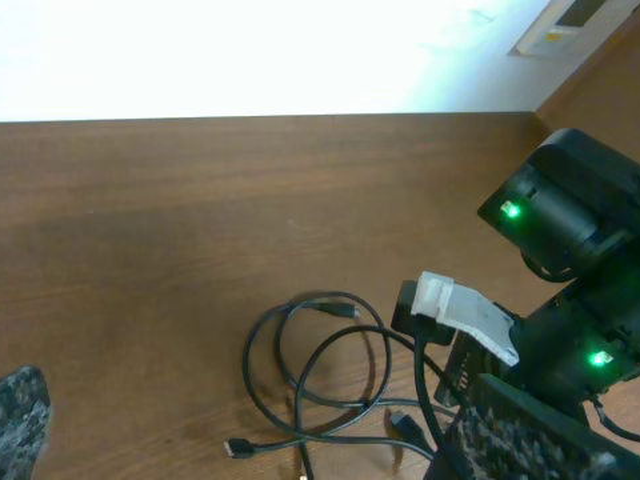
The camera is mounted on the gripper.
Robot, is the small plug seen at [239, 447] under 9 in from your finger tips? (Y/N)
N

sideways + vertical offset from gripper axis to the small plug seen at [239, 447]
0.9 in left and 9.8 in down

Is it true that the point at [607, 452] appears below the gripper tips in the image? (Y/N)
Y

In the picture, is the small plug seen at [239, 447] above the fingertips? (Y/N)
N

